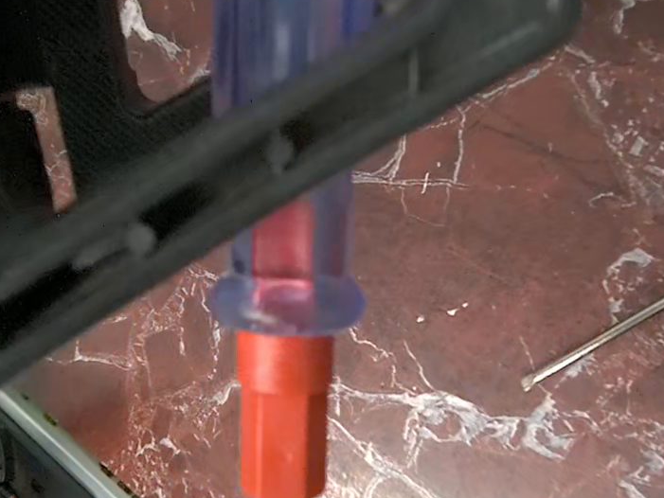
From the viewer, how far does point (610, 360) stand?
262 millimetres

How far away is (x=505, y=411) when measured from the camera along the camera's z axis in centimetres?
27.7

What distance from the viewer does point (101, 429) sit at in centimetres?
38.5

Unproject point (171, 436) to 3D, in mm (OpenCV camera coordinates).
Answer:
(-94, 102, 358)

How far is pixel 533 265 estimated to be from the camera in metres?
0.281

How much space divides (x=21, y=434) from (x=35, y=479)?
0.114 ft

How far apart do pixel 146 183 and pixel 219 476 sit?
0.310 meters

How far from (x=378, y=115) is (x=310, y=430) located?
39mm

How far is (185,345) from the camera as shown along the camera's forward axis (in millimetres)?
364

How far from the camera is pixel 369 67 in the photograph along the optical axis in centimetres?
6.3

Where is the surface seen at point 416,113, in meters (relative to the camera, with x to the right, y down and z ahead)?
(0.008, -0.012, 0.065)

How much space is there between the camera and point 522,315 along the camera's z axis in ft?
0.918

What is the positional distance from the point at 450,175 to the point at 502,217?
0.031 meters

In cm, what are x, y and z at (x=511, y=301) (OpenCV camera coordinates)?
(7.7, 2.2, 28.3)

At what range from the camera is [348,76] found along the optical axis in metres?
0.062

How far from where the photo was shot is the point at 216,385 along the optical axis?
0.350 meters
